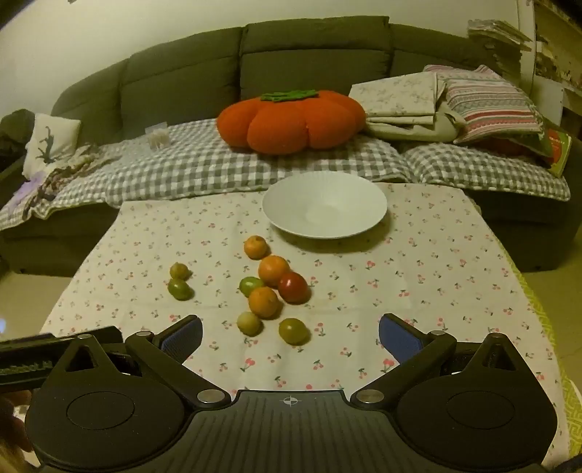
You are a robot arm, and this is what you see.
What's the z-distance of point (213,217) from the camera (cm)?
about 49 cm

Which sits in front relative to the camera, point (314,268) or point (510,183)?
point (314,268)

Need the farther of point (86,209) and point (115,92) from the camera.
point (115,92)

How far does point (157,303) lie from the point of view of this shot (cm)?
about 33 cm

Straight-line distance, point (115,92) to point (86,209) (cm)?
about 76 cm

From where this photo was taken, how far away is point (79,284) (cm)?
about 36 cm

